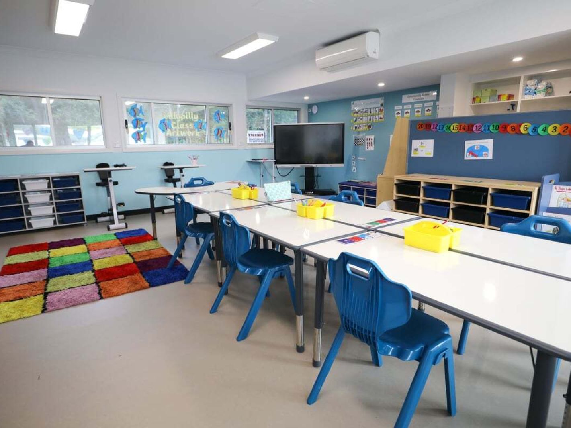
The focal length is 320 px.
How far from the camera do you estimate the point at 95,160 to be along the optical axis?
220 inches

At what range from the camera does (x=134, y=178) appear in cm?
600

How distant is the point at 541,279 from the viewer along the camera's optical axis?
1306mm

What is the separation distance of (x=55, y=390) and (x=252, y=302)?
1378 millimetres

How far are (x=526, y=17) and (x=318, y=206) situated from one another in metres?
2.64

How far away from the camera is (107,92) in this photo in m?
5.55

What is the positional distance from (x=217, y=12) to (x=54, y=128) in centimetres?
362

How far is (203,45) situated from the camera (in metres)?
4.74

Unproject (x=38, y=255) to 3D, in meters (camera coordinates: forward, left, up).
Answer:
(3.92, 2.96, -0.50)

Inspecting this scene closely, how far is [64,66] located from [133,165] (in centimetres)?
179

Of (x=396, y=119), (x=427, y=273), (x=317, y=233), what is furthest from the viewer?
(x=396, y=119)

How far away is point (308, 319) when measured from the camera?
2.41 metres

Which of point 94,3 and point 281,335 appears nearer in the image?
point 281,335

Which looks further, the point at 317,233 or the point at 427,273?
the point at 317,233

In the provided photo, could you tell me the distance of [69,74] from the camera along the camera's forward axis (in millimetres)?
5206

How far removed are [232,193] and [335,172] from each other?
4.28 meters

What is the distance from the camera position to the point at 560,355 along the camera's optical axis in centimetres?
87

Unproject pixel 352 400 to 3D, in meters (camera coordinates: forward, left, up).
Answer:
(1.65, -0.34, -0.95)

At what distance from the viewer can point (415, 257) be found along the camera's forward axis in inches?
63.0

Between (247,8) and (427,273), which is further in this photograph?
(247,8)

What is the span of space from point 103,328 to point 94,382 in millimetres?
611

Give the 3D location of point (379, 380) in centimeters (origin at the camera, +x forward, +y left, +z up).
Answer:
(179, -52, -92)

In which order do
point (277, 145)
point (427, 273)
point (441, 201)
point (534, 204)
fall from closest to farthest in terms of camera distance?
point (427, 273), point (534, 204), point (441, 201), point (277, 145)
